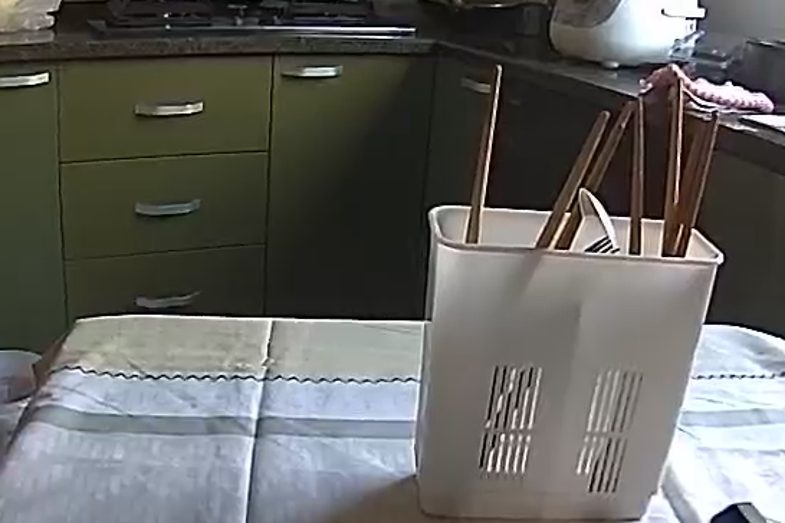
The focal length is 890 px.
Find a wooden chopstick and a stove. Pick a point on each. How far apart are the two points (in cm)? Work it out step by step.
Wooden chopstick: pixel (496, 65), depth ≈ 177.4 cm
Stove: pixel (137, 13), depth ≈ 196.9 cm
Offset across the image ≈ 81.2 cm
Depth offset = 196.9 - 177.4 = 19.5 cm
Total distance = √(offset across the image² + depth offset²) = √(81.2² + 19.5²) = 83.5 cm
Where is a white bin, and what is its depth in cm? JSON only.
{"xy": [552, 357], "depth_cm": 42.1}
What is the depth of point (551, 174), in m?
1.642
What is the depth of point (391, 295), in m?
2.224
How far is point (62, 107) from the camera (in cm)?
173.8
